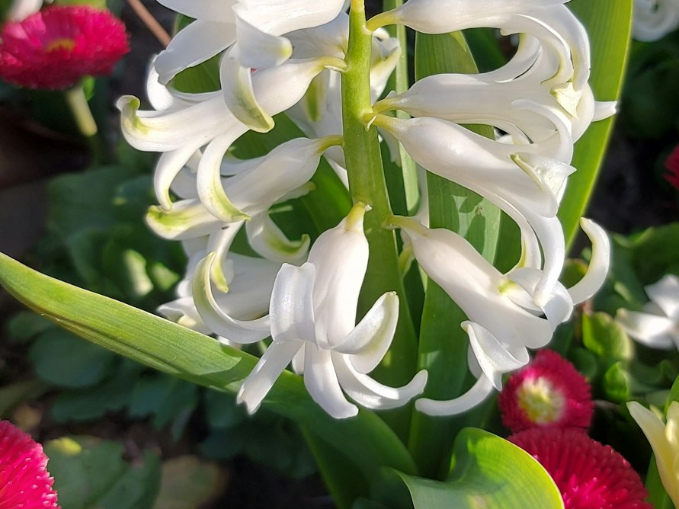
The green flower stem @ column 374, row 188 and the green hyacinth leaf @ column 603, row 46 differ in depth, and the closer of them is the green flower stem.
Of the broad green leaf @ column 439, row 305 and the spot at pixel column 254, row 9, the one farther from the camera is the broad green leaf @ column 439, row 305.
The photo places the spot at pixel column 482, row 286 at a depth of 325 millimeters.
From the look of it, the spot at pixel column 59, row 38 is 479 millimeters from the camera.
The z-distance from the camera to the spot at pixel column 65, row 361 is 487 millimeters.
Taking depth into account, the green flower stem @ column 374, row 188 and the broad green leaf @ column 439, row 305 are 53 millimeters apart.
